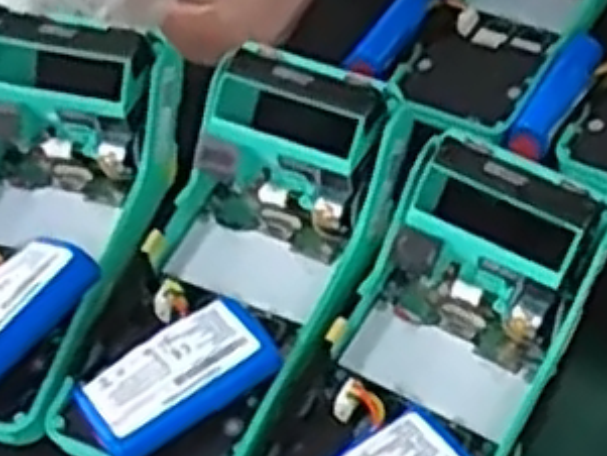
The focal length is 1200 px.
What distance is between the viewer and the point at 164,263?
0.471 meters

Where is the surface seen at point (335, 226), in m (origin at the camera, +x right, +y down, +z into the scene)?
(0.013, 0.000, 0.469)

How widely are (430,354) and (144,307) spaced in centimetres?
11.1

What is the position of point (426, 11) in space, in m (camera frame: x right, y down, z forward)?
(0.067, -0.119, 0.659)

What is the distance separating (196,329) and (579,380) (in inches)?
8.53

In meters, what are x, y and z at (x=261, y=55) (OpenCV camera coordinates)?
(-0.016, -0.066, 0.465)

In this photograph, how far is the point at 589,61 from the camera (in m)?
0.592

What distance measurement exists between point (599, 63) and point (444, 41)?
9.0 centimetres

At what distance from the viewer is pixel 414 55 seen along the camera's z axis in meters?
0.640

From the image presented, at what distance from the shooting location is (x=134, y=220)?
48.4 cm

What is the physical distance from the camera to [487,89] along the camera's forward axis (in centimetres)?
64.2

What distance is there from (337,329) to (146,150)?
113 mm

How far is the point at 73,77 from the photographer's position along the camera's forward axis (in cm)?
50.4

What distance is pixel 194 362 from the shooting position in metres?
0.422

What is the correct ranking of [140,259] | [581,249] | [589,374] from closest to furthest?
[581,249] → [140,259] → [589,374]

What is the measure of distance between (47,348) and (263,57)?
0.445ft

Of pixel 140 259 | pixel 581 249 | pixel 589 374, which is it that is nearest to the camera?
pixel 581 249

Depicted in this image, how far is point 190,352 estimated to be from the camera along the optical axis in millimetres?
425

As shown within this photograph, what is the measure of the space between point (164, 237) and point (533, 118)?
20.4 cm

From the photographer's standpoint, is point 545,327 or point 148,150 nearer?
point 545,327

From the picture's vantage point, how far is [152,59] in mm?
482

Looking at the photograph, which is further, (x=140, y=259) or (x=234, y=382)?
(x=140, y=259)

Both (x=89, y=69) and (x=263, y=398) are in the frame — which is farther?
(x=89, y=69)
